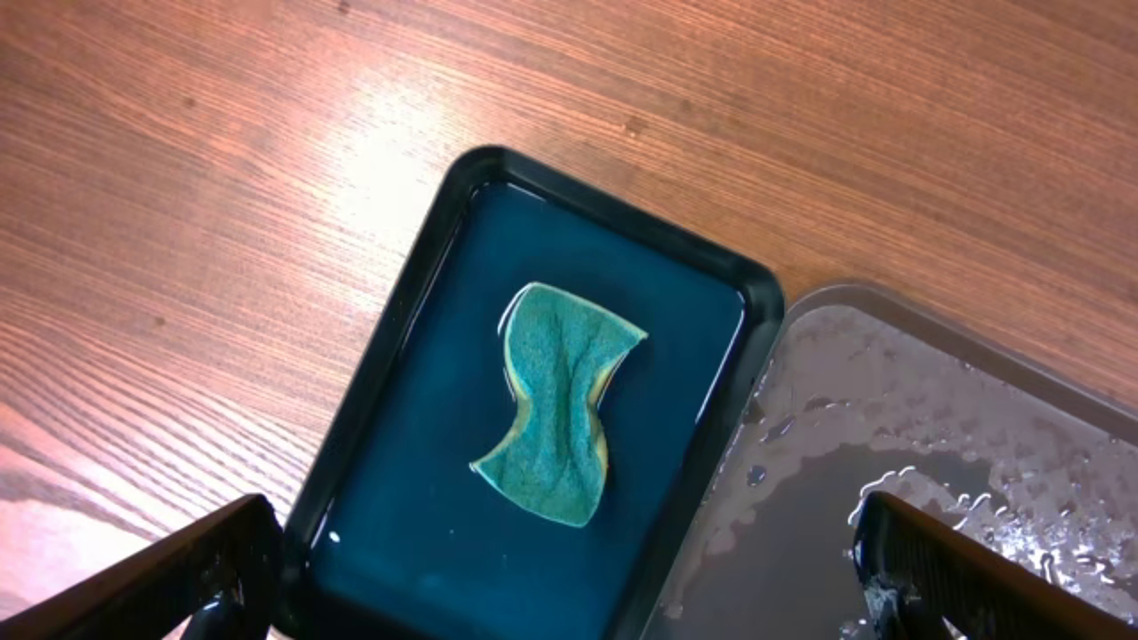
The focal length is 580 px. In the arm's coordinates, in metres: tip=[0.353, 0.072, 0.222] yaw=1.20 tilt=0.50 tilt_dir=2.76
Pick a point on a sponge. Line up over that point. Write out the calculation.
Sponge: pixel (559, 406)
Spot straight below the gripper: (565, 403)
Gap right in the image: about -0.004 m
Gap up in the image: about -0.001 m
Image right, in the arm's axes = (cos(yaw), sin(yaw)) = (cos(1.20), sin(1.20)) = (0.362, 0.932)
Image up, in the arm's axes = (-sin(yaw), cos(yaw)) = (-0.932, 0.362)
Move = gap right * image right + gap up * image up = -0.004 * (0.362, 0.932) + (-0.001) * (-0.932, 0.362) = (-0.001, -0.004) m
New position = tip + move = (0.353, 0.072) + (-0.001, -0.004) = (0.352, 0.068) m
Length of the move = sqrt((-0.001)^2 + (-0.004)^2) = 0.004 m
Lined up before moving (within 0.02 m)? 0.004 < 0.02, so yes
